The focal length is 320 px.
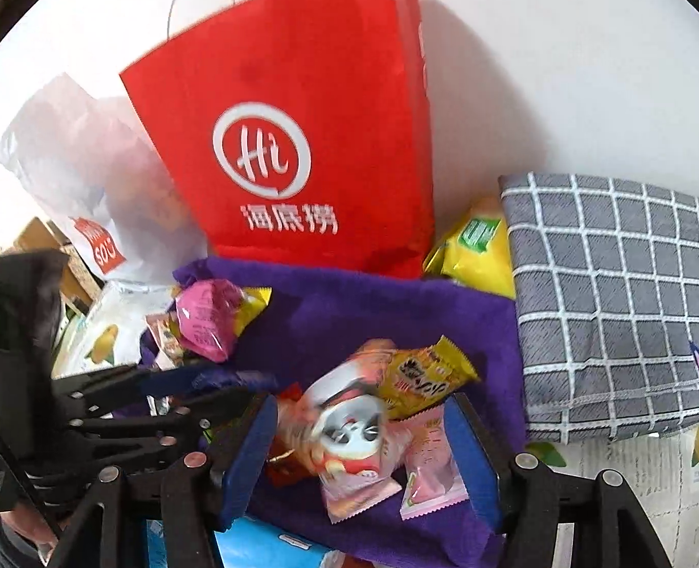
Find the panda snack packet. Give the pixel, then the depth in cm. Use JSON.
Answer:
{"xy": [350, 429], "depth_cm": 14.8}

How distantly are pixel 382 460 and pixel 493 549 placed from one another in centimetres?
9.8

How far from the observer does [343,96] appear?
168mm

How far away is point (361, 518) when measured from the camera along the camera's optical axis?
0.169 m

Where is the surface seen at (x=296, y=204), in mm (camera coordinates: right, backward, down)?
(-42, -247, -64)

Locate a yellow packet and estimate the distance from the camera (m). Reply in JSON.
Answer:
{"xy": [427, 373], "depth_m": 0.190}

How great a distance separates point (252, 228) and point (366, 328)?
0.465 feet

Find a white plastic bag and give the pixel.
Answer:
[83,173]

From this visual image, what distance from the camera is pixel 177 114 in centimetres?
19.8

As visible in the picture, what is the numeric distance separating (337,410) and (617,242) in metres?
0.274

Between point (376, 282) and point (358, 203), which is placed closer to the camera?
point (358, 203)

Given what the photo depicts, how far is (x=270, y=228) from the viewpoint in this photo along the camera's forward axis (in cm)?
27.9

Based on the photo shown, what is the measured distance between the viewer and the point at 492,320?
0.747 feet

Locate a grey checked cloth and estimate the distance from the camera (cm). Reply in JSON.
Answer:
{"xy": [626, 296], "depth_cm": 19.3}

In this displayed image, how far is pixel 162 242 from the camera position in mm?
313

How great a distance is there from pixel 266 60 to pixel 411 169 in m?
0.121

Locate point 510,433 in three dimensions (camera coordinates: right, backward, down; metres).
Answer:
(0.103, -0.166, 0.093)

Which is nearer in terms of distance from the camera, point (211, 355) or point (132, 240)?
point (211, 355)

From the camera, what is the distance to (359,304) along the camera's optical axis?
0.929 feet

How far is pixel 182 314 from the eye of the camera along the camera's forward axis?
25.3cm

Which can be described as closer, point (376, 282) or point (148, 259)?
point (376, 282)

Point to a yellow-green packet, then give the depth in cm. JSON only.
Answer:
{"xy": [478, 245], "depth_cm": 25.6}
